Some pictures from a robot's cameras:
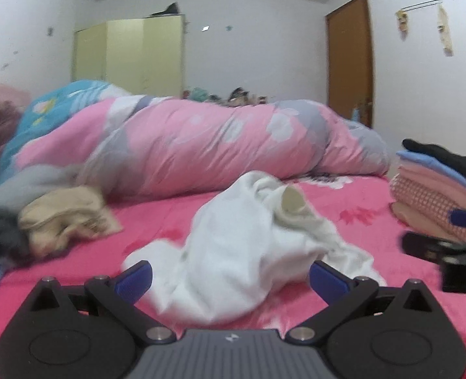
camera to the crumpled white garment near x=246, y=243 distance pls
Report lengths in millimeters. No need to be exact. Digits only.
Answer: 249
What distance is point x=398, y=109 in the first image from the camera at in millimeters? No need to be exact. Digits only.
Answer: 1520
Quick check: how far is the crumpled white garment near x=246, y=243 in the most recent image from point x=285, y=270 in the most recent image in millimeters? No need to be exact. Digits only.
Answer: 56
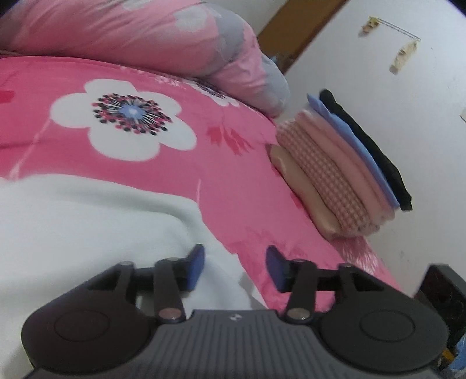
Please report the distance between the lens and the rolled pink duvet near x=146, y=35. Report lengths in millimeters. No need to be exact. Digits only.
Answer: 345
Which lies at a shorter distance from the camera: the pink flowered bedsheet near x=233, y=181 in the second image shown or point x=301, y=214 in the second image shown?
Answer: pink flowered bedsheet near x=233, y=181 in the second image shown
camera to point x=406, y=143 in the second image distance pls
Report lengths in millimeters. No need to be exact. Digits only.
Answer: 948
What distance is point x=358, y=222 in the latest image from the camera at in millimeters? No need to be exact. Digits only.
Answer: 335
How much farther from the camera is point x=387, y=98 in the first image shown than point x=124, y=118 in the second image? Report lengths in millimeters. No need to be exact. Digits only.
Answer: 1356
